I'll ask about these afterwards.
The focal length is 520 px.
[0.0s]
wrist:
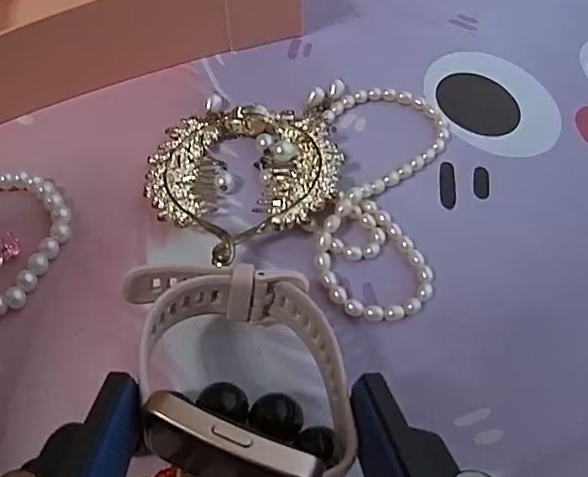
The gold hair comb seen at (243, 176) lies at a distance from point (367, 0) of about 13.6 cm.
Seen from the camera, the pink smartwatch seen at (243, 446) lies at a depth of 11.1 cm.
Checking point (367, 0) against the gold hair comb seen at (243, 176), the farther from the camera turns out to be point (367, 0).
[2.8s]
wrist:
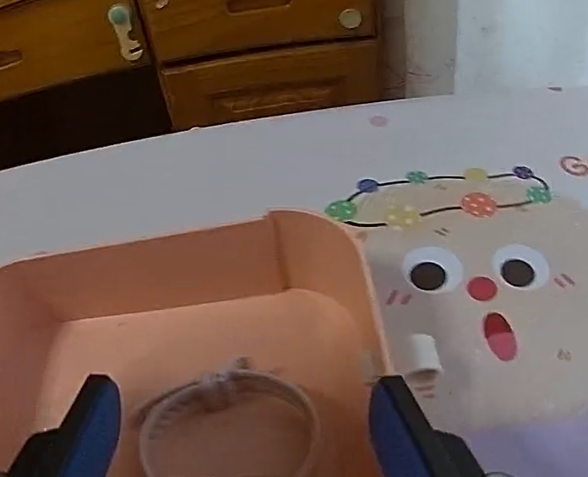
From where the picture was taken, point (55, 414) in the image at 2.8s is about 20.0 cm away.
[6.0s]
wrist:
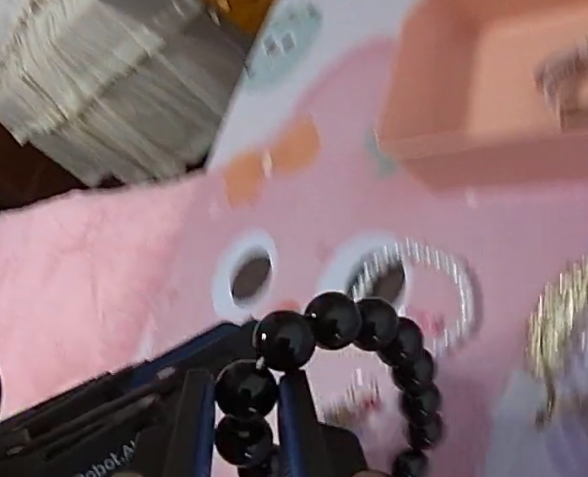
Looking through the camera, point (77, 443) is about 13.0 cm away.
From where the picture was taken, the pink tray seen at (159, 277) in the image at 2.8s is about 22.4 cm away.
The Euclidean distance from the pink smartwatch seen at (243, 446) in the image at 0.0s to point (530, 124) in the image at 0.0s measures 18.3 cm.
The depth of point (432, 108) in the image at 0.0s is 20.8 cm.
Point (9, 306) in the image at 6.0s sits 123.5 cm from the camera.
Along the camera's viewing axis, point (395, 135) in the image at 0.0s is 20.5 cm out.
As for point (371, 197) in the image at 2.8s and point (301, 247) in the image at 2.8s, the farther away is point (371, 197) in the image at 2.8s.
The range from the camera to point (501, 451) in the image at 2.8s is 17.3 cm.
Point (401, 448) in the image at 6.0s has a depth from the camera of 23.2 cm.
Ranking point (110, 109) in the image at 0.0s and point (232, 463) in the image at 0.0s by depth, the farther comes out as point (110, 109) in the image at 0.0s.
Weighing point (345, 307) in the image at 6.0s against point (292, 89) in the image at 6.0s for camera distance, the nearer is point (345, 307) in the image at 6.0s.
